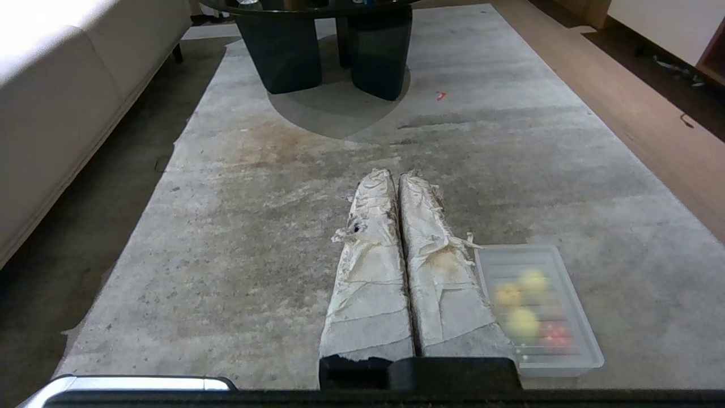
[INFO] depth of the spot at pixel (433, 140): 1.24m
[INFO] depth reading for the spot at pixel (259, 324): 0.81m
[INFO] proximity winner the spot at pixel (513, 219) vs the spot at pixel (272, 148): The spot at pixel (513, 219)
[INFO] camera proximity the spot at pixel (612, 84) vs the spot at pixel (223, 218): The spot at pixel (223, 218)
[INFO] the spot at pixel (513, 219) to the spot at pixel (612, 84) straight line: 0.93m
